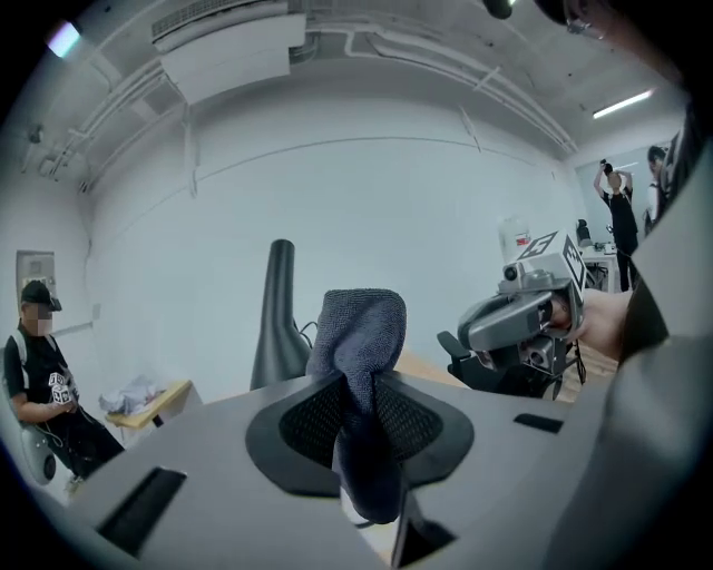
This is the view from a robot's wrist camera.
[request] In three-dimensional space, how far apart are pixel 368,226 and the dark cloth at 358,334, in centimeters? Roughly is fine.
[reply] 107
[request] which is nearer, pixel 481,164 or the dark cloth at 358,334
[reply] dark cloth at 358,334
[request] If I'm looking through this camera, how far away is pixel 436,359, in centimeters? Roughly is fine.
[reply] 120
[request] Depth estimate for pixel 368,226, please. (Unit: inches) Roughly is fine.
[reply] 43
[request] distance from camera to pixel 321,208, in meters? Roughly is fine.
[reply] 1.03
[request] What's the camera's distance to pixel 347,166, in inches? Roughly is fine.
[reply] 41
